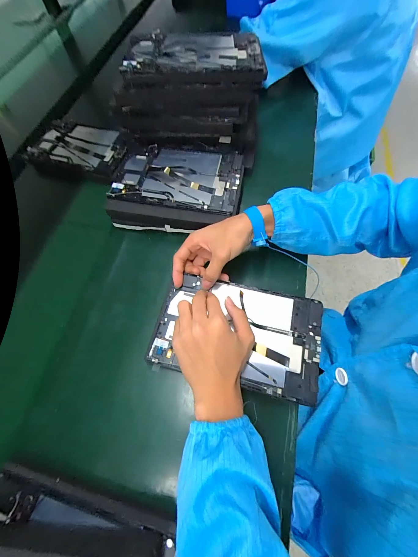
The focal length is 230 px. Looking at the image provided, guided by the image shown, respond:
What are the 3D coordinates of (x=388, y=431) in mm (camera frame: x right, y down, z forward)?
(148, 126, 187)

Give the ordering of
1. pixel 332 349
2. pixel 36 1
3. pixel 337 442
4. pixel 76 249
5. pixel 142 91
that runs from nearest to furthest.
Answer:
pixel 337 442 < pixel 332 349 < pixel 142 91 < pixel 76 249 < pixel 36 1

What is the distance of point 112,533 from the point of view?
24.5 centimetres

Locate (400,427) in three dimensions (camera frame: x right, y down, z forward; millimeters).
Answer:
(150, 116, 178)

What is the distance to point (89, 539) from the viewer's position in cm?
23.7

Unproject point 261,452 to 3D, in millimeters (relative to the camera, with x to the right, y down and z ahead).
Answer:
(57, 191, 250)

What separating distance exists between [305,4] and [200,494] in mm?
852

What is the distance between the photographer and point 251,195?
0.675 m

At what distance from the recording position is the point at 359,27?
0.513 metres

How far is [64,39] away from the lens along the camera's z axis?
0.910 m

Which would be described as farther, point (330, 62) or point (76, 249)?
point (330, 62)

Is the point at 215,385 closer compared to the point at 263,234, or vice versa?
the point at 215,385

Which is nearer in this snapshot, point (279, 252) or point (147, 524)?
point (147, 524)

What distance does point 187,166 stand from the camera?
445 millimetres

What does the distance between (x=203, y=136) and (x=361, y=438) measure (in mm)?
524

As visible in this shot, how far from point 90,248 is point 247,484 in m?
0.452

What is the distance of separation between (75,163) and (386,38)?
780 mm

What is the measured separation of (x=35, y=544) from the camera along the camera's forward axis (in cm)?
22.9

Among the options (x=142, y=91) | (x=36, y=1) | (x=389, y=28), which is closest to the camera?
(x=142, y=91)

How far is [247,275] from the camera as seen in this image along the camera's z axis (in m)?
0.417

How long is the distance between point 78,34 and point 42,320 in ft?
6.081

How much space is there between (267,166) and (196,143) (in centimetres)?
25.3

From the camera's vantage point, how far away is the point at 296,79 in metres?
0.602
